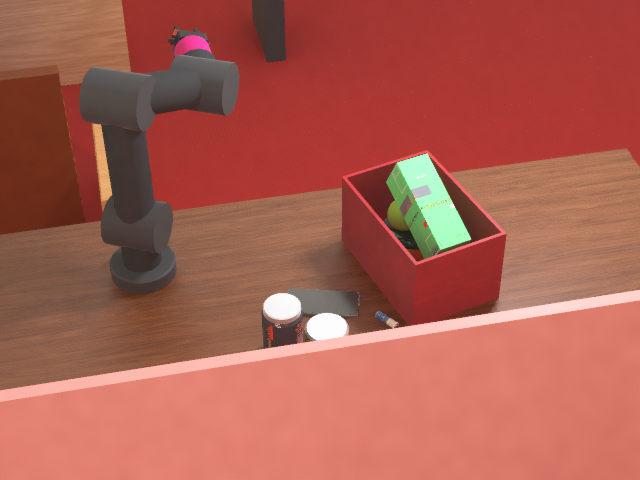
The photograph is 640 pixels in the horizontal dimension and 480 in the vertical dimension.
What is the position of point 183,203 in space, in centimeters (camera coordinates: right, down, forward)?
(-43.7, -11.7, 385.5)

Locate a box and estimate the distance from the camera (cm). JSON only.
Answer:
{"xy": [427, 206], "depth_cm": 229.9}

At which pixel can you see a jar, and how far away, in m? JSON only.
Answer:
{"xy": [282, 321], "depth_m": 2.205}

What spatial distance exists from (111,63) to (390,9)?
1.145 metres

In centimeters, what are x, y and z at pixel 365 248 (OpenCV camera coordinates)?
(9.2, 1.7, 244.1)

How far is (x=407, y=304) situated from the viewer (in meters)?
2.329

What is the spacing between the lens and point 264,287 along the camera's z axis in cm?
244.3

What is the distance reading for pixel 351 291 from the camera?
2420mm

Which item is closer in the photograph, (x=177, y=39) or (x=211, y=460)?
(x=211, y=460)

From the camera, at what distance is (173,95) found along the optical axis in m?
2.232

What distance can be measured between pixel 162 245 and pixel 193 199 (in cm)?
148.4

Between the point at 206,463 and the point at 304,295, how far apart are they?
73.7 centimetres

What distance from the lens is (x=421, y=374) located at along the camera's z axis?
5.544 ft

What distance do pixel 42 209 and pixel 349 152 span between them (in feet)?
3.444

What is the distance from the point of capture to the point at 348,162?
401.1 cm

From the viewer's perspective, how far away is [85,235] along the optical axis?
257.1 centimetres

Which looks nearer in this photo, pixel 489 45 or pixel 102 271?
pixel 102 271

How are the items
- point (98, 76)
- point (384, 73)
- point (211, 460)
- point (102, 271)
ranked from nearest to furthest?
1. point (211, 460)
2. point (98, 76)
3. point (102, 271)
4. point (384, 73)

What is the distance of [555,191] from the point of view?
2.670 m
